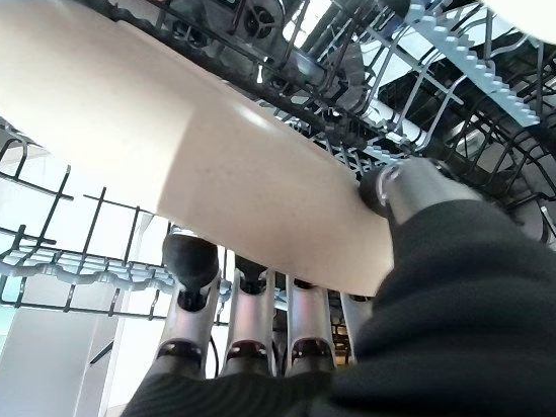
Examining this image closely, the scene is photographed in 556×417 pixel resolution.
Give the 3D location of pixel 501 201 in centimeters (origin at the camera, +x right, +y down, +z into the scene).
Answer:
(25.8, -0.8, 36.4)

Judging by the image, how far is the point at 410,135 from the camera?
0.287m

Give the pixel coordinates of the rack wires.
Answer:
[59,258]

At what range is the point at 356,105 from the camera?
25.3 cm

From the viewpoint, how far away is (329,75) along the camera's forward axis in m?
0.231

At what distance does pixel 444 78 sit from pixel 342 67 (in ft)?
0.334

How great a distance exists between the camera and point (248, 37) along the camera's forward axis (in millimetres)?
204

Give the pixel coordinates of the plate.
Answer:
(190, 146)

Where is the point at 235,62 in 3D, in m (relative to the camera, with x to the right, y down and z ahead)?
(-0.028, -0.096, 0.205)

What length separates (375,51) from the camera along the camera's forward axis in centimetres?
26.0

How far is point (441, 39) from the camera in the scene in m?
0.165

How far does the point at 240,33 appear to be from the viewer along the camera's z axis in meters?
0.201

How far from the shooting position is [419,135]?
0.958 ft
